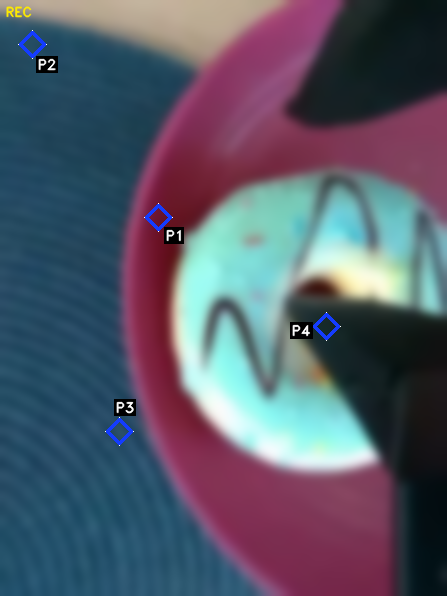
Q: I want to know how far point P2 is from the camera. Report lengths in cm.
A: Approx. 14.1 cm.
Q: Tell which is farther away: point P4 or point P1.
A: Point P1.
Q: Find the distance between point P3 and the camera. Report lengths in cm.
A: Approx. 14.5 cm.
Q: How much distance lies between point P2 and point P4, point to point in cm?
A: Approx. 14.1 cm.
